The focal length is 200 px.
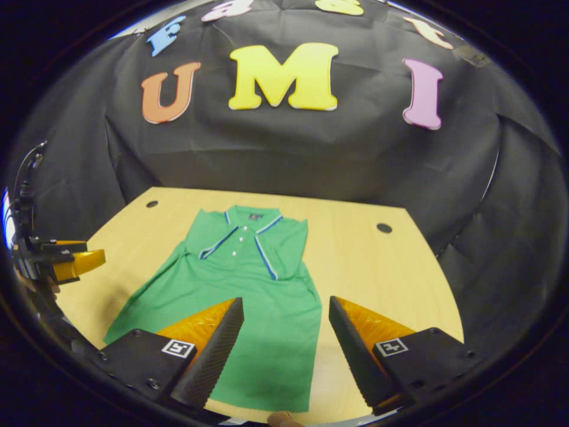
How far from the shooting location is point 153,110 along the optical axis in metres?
0.522

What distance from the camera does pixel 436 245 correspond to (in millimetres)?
692

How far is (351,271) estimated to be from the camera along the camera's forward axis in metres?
0.382

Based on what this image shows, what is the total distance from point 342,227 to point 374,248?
123mm

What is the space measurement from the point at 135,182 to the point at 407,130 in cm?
107.1

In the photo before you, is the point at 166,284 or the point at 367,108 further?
the point at 367,108

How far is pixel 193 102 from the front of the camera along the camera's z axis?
1.717ft

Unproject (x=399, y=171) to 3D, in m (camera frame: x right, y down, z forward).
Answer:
(0.397, -0.170, 0.561)

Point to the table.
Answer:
(377,267)

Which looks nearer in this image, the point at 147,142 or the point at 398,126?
the point at 398,126

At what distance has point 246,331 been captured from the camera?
0.247 meters

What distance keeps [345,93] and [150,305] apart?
30.61 inches

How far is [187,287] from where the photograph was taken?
307 mm

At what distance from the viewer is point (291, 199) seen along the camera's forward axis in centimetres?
68.1

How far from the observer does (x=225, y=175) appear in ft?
2.220

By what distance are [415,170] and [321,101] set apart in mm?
413

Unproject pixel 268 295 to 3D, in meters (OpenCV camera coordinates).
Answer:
(-0.029, 0.169, 0.319)

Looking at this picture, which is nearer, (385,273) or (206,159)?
(385,273)
